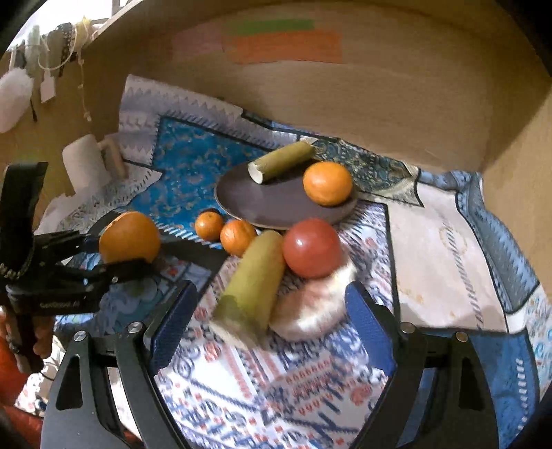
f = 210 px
From where the picture was taken, the spot at (319, 371) is about 12.0 centimetres away.
Seen from the camera, the spot at (351, 346) lies at a depth of 13.4 centimetres.
Between the spot at (126, 226) and the spot at (161, 274), the lens is nearest to the spot at (126, 226).
